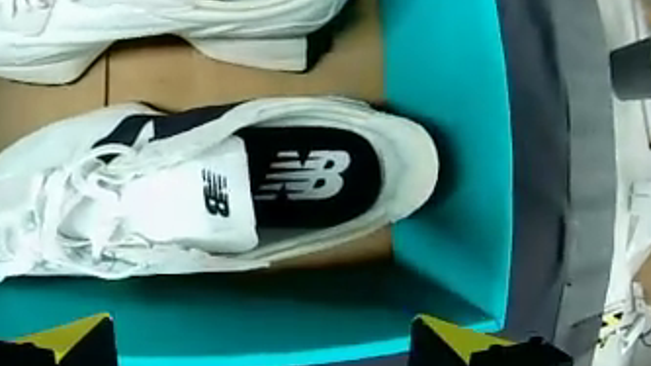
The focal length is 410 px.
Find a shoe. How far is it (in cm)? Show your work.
Pixel: (124, 190)
Opposite edges: (197, 109), (207, 271)
Size in pixels = √((207 − 197)² + (271 − 109)²) = 162 px
Physical size ≈ 8.3 cm
Distance = focal length × physical size ÷ size in pixels = 410 × 8.3 ÷ 162 = 21.0 cm
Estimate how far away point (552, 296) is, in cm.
33.2
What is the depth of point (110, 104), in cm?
28.1
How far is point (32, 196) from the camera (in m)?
0.197
